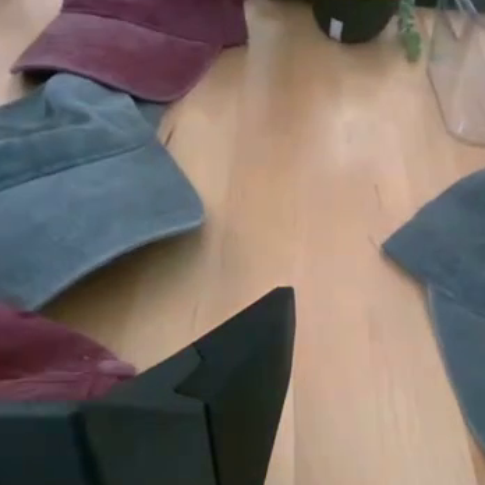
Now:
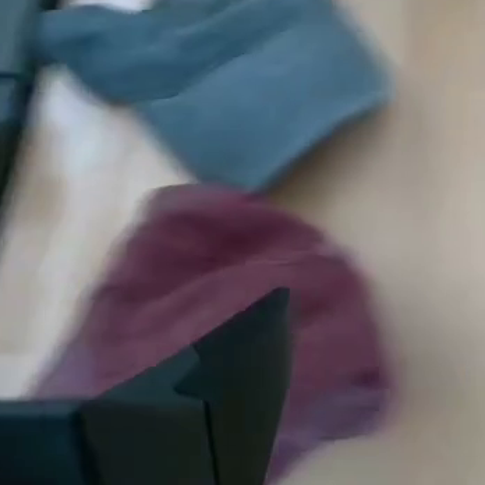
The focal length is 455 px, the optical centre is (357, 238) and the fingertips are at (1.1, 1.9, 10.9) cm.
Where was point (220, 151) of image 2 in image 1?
[1, 264]
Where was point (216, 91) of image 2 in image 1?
[11, 204]
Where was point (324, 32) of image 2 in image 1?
[149, 163]
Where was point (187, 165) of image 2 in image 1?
out of view
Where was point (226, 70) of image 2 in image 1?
[29, 186]
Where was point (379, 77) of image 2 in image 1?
[199, 205]
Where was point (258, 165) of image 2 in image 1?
[47, 279]
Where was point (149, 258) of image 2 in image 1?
out of view
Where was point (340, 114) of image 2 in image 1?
[149, 232]
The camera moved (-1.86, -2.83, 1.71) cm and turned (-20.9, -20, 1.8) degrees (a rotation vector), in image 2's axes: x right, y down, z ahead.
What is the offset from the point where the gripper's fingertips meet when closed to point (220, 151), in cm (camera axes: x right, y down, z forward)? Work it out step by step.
Same point in image 1: (1, 264)
Lens distortion: small
With the camera's turn undone = (1, 264) rotated by (20.9, 20, -1.8) degrees = (200, 110)
Parallax in y = 110 - 151 = -41 px
Pixels from centre = 110 - 238 = -128 px
Depth = (focal length · move down - pixels from centre · move ahead) / parallax = (455 · (-2.83) - (-128) · 1.71) / (-41) = (-1287.65 - (-218.88)) / (-41) = -1068.77 / (-41) = 26.1 cm
Right of the camera = (x - centre x) · depth / focal length = (220 - 357) · 26.1 / 455 = -7.9 cm
Down from the camera = (y - centre y) · depth / focal length = (151 - 238) · 26.1 / 455 = -5.0 cm
From the fingertips = (right, down, depth) - fingertips = (-7.9, -5.0, 26.1) - (1.1, 1.9, 10.9) = (-9.0, -6.9, 15.2) cm
Between the fingers? no
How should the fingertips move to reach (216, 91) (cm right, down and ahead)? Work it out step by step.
Same point in image 1: (11, 204)
Lens distortion: small
With the camera's turn undone = (11, 204) rotated by (20.9, 20, -1.8) degrees = (196, 54)
Parallax in y = 54 - 91 = -37 px
Pixels from centre = 54 - 238 = -184 px
Depth = (focal length · move down - pixels from centre · move ahead) / parallax = (455 · (-2.83) - (-184) · 1.71) / (-37) = (-1287.65 - (-314.64)) / (-37) = -973.01 / (-37) = 26.3 cm
Right of the camera = (x - centre x) · depth / focal length = (216 - 357) · 26.3 / 455 = -8.2 cm
Down from the camera = (y - centre y) · depth / focal length = (91 - 238) · 26.3 / 455 = -8.5 cm
From the fingertips = (right, down, depth) - fingertips = (-8.2, -8.5, 26.3) - (1.1, 1.9, 10.9) = (-9.3, -10.4, 15.4) cm
Between the fingers? no
